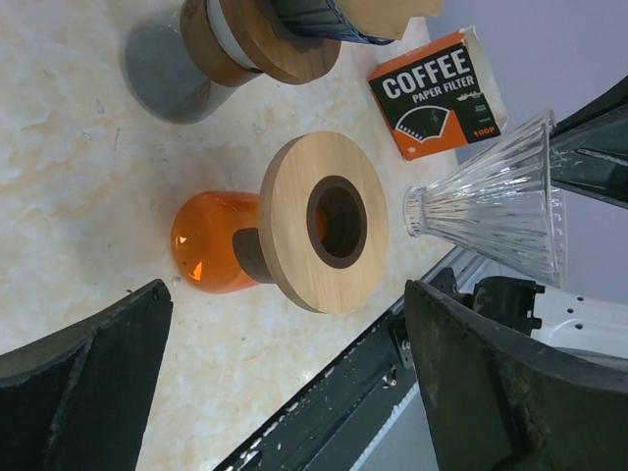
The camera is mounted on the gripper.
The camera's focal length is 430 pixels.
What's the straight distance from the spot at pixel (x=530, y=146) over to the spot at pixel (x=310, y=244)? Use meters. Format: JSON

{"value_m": 0.126}

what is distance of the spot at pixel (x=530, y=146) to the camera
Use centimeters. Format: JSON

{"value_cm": 21.0}

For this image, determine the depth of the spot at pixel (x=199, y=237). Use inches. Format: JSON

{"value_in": 12.6}

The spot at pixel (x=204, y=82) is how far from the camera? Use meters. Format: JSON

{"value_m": 0.310}

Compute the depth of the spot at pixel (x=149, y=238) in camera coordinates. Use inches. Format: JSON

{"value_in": 13.0}

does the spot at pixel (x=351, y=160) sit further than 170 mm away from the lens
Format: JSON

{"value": true}

